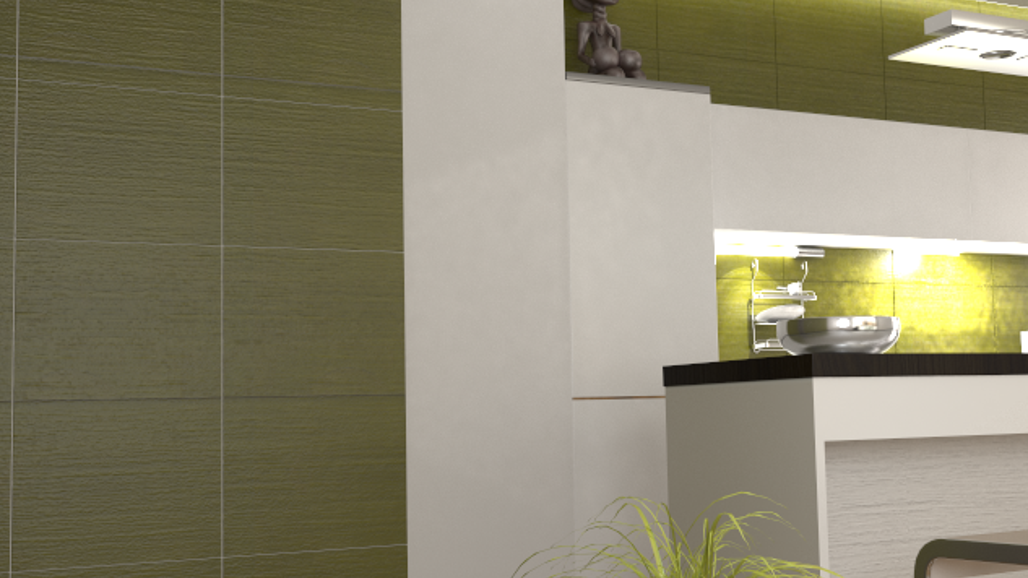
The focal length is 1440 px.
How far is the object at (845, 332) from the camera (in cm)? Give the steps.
Opposite edges: (776, 335), (899, 332)
True size ≈ 31.2 cm
Apparent size = √((899 − 776)² + (335 − 332)²) = 123 px
Depth = focal length × true size ÷ apparent size = 1440 × 31.2 ÷ 123 = 365.3 cm
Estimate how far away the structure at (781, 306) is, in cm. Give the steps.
Opposite edges: (755, 257), (755, 355)
True size ≈ 35.9 cm
Apparent size = 355 − 257 = 98 px
Depth = focal length × true size ÷ apparent size = 1440 × 35.9 ÷ 98 = 527.5 cm
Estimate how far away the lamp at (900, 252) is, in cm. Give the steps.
Opposite edges: (893, 254), (958, 254)
True size ≈ 26.0 cm
Apparent size = 958 − 893 = 65 px
Depth = focal length × true size ÷ apparent size = 1440 × 26.0 ÷ 65 = 576.0 cm
